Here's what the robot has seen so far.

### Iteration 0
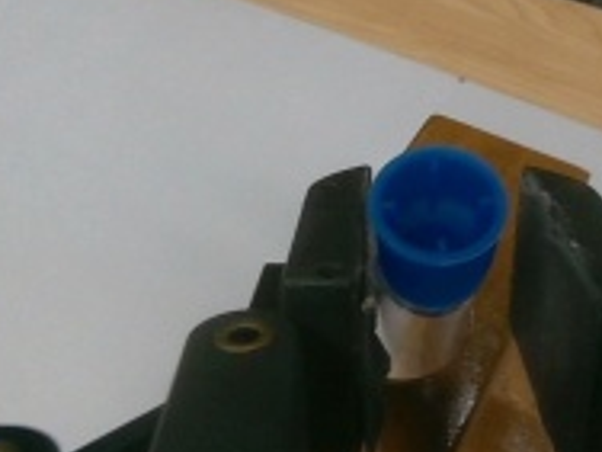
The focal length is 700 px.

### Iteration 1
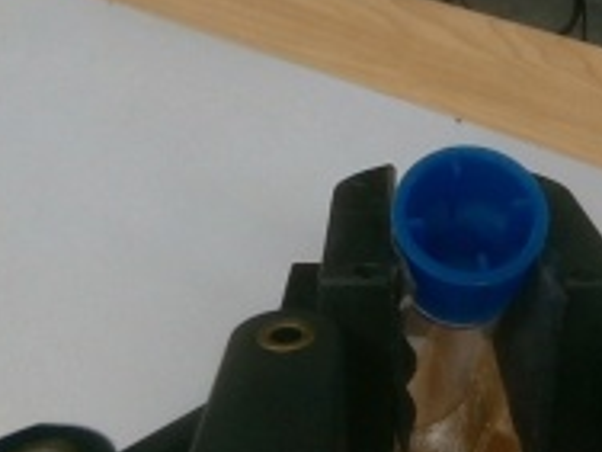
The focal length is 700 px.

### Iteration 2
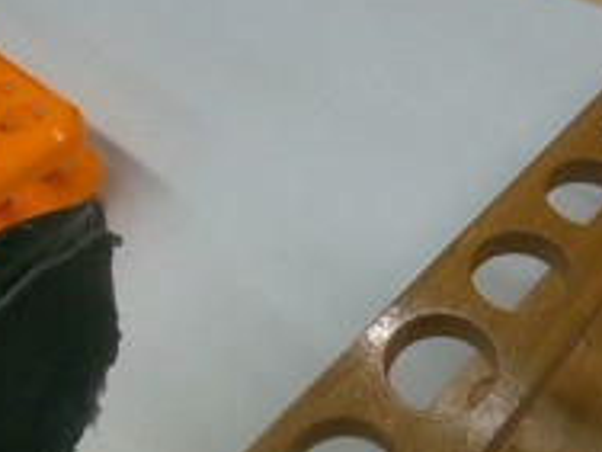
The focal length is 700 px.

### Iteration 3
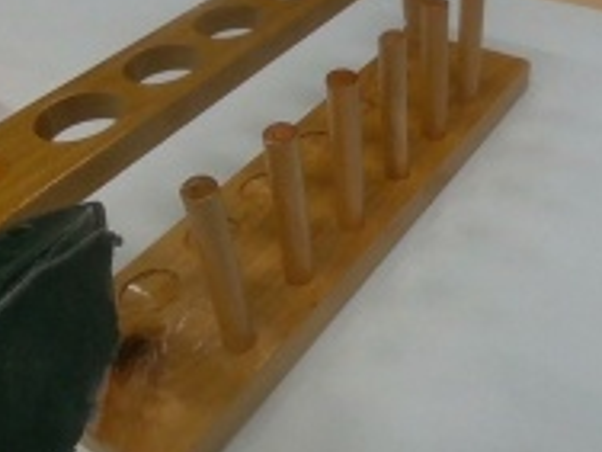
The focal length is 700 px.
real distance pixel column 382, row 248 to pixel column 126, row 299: 8.7cm
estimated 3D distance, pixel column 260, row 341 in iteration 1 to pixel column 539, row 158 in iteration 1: 22.2cm
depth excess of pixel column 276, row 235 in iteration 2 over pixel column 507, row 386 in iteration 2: 14.8cm
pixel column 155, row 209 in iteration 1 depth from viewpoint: 27.6cm
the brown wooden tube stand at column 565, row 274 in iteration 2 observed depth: 15.0cm
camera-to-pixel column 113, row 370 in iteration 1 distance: 23.6cm
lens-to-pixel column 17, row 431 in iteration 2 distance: 7.1cm
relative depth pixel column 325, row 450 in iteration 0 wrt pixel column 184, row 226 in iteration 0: -16.2cm
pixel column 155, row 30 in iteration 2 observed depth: 39.6cm
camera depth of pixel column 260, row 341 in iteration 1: 7.0cm
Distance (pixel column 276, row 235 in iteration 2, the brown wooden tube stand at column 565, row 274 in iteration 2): 14.8cm
